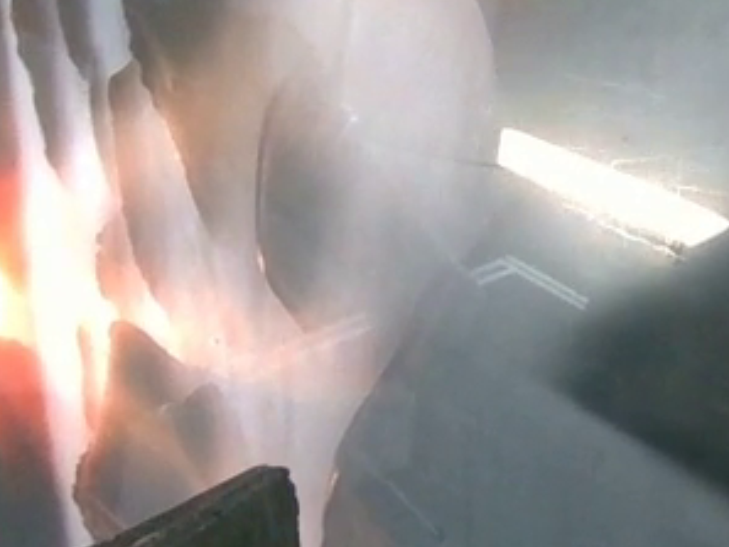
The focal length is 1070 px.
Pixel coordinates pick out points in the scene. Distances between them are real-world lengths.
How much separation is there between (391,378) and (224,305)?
0.042 metres

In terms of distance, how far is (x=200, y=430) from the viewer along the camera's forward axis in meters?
0.241

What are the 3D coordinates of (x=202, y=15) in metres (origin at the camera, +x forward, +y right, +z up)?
(0.204, -0.026, 0.045)

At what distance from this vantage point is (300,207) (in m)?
0.201

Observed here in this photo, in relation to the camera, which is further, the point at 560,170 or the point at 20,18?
the point at 20,18

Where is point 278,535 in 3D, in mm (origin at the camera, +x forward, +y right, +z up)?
(147, -11, -35)

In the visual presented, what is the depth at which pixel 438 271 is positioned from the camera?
0.183 meters

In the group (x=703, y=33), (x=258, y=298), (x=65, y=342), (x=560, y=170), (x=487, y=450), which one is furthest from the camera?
(x=65, y=342)

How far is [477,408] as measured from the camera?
0.185 meters

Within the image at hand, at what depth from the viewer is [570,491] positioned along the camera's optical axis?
17.6cm

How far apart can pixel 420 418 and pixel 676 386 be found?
5.4 cm

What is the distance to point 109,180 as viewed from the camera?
23.7cm

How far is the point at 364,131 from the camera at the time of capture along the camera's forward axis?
185 millimetres

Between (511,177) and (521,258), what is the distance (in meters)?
0.013

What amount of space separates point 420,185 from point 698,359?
5.5 centimetres

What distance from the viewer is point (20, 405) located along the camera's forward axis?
28.7cm

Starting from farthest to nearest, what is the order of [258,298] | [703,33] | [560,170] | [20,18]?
[20,18] → [258,298] → [560,170] → [703,33]

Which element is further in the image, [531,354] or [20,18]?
[20,18]

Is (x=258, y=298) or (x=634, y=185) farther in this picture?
(x=258, y=298)

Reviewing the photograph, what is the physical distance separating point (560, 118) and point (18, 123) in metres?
0.136

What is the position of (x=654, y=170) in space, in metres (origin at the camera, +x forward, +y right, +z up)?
(0.150, 0.041, 0.015)

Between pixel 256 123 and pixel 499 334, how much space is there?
2.34 inches

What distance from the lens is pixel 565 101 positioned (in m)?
0.157
